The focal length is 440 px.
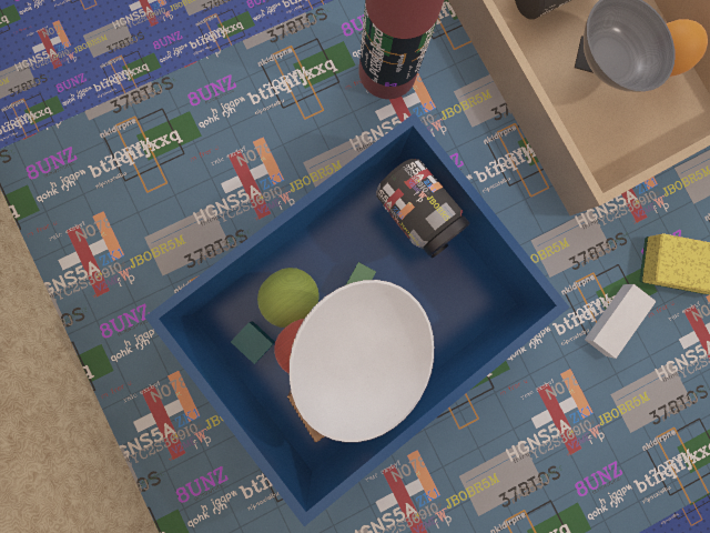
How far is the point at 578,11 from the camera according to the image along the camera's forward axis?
0.678m

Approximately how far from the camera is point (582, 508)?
0.629 meters

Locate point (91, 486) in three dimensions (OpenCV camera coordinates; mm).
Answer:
(-314, 262, 524)

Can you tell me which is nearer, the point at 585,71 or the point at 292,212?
the point at 292,212

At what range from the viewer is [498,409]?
63.4cm

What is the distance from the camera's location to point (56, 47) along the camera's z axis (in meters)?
1.332

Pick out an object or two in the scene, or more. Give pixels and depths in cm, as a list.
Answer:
- bowl [628, 44]: 62.8 cm
- block [620, 320]: 62.7 cm

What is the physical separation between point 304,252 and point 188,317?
182 millimetres

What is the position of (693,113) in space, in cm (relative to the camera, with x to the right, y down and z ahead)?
(52.0, -23.4, 67.4)

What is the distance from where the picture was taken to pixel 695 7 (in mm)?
635

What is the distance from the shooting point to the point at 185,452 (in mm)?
612

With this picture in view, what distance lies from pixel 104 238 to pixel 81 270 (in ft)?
0.182

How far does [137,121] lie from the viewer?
0.642 m

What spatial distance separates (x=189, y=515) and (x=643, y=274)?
0.734 meters

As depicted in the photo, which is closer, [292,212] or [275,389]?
[292,212]

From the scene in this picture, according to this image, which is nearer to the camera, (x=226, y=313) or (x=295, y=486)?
(x=295, y=486)

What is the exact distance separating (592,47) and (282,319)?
1.864ft

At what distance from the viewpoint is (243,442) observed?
0.500 m
